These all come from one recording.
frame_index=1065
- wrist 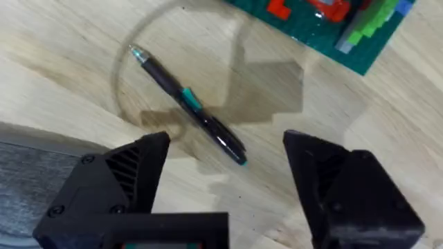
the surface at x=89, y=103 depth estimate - 8.7 in
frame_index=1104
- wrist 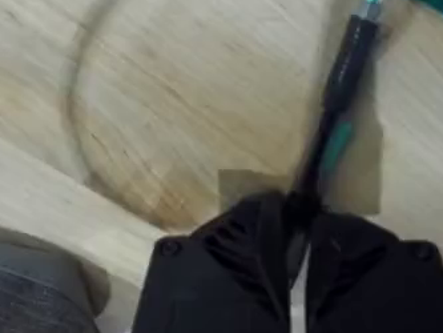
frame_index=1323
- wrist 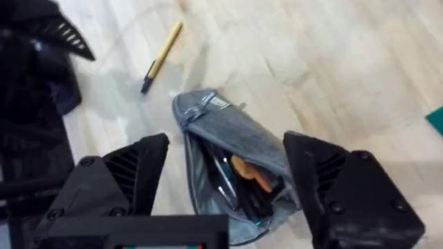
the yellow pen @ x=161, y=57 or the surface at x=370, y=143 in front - The surface at x=370, y=143
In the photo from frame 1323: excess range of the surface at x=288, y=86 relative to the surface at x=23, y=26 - 4.5 in
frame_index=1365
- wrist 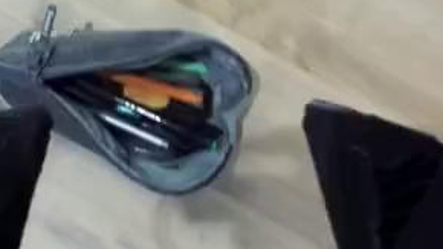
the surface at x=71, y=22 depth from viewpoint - 20.5 in
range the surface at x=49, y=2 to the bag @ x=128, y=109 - 5.5 in
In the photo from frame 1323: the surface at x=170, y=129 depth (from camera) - 17.5 in
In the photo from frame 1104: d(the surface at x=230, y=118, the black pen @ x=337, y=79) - 1.8 in
